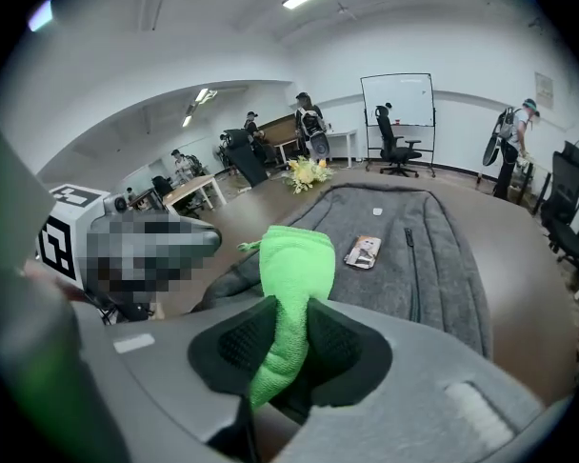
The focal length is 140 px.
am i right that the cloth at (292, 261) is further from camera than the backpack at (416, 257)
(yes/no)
no
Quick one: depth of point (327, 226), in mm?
289 mm
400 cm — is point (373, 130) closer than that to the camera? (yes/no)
yes
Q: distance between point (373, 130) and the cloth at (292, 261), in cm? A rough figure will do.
335 cm
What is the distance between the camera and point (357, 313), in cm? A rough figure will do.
7 cm
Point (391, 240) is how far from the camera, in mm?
207 mm
